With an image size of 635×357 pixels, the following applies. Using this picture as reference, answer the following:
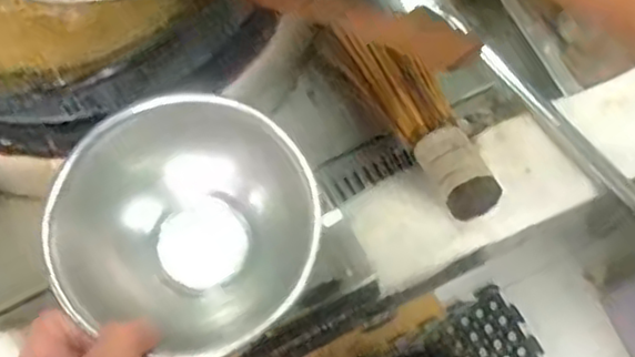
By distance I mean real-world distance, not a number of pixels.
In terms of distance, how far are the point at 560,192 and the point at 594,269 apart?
74.1cm

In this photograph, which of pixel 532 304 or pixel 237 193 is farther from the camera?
pixel 532 304

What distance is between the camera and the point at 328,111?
2.561ft

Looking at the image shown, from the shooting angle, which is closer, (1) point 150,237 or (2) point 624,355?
(1) point 150,237

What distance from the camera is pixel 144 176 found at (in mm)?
444

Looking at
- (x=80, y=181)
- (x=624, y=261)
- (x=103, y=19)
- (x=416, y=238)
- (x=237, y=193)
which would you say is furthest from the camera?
(x=624, y=261)

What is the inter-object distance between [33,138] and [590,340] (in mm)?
1044

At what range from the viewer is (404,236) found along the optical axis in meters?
0.665

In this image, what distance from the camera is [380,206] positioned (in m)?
0.674

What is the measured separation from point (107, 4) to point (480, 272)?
0.962 m

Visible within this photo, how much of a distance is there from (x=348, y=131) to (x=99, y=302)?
1.376 feet

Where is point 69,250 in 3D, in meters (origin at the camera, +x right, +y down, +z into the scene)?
(-0.137, 0.040, 0.416)

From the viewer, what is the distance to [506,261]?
1.388 metres

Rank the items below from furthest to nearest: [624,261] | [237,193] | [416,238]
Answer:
[624,261]
[416,238]
[237,193]

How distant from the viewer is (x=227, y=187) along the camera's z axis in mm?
470

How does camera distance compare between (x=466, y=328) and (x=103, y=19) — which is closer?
(x=103, y=19)

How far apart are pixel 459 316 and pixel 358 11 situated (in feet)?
2.465

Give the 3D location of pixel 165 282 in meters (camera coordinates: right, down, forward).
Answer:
(-0.093, 0.064, 0.462)

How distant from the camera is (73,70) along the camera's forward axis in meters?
0.597

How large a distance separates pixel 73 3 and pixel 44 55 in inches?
1.95

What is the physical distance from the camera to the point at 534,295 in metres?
1.364

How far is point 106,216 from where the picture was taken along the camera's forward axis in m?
0.431

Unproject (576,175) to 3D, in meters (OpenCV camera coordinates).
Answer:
(0.238, -0.003, 0.681)
